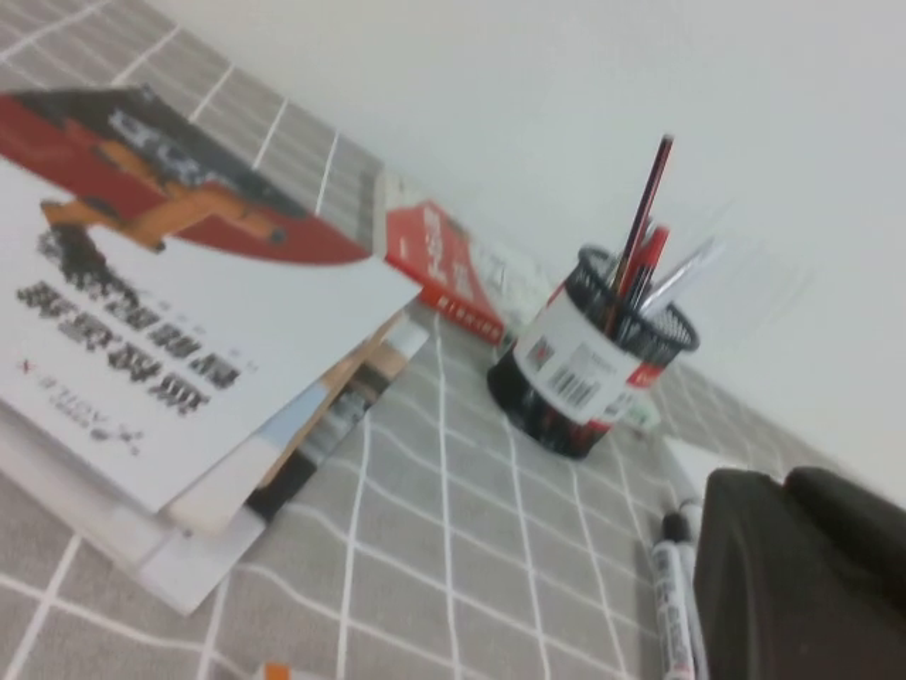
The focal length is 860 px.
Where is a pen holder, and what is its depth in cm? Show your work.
Location: (568, 381)
Endpoints: (529, 435), (630, 309)
Apparent size = sqrt((630 - 529)**2 + (435 - 309)**2) = 161 px
Actual size ~ 9.5 cm
Depth = focal length * actual size / apparent size = 860 * 9.5 / 161 = 50.7 cm
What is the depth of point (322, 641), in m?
0.293
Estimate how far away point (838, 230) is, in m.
0.785
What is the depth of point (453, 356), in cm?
52.7
